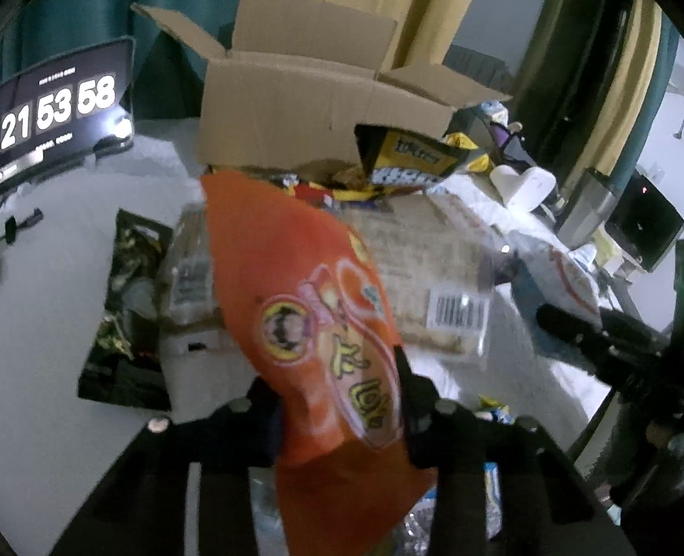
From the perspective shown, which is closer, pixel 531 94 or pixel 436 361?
pixel 436 361

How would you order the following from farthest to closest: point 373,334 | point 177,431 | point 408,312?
point 408,312
point 373,334
point 177,431

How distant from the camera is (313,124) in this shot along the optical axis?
23.6cm

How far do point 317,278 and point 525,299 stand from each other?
158 mm

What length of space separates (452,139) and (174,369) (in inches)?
19.52

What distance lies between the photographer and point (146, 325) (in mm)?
122

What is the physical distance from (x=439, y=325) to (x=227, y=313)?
125 millimetres

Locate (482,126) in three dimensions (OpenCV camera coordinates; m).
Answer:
(0.293, -0.318, 0.469)

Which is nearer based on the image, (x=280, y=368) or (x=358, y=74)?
(x=280, y=368)

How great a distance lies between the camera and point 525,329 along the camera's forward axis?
0.231 m

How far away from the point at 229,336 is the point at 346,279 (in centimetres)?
8.8

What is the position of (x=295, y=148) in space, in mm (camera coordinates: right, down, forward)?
(-45, -127, 251)

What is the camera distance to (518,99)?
863mm

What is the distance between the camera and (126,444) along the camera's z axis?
3.70 inches

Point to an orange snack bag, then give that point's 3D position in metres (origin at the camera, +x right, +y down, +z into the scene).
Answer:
(306, 308), at (-0.012, 0.010, 0.090)

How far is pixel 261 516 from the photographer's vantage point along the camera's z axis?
0.310 ft

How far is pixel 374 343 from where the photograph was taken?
0.321ft

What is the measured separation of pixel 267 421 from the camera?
73 mm
